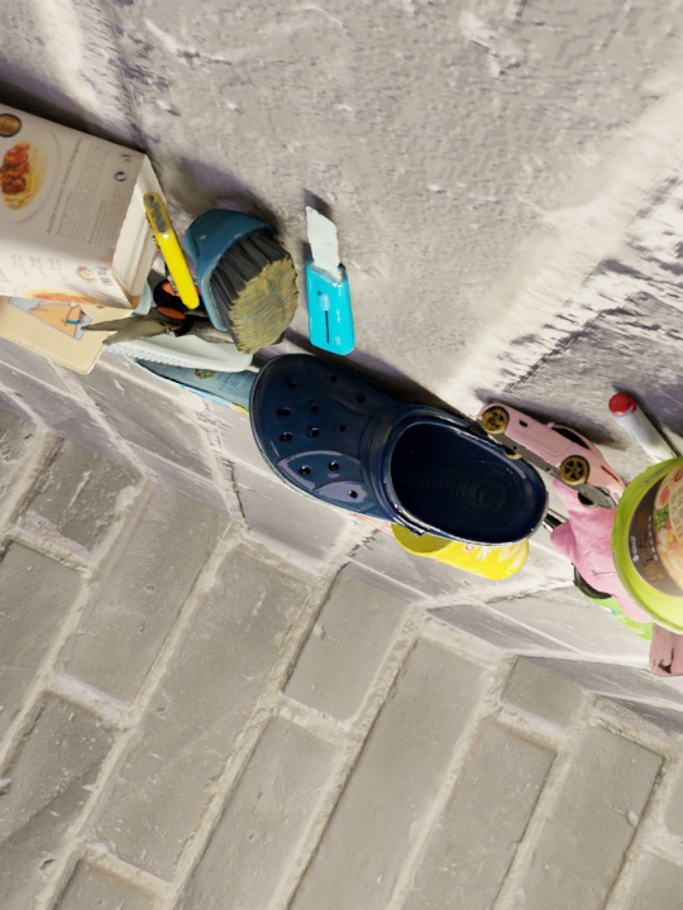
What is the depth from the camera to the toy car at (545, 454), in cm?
80.3
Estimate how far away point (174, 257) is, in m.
0.702
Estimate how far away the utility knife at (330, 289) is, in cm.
71.2
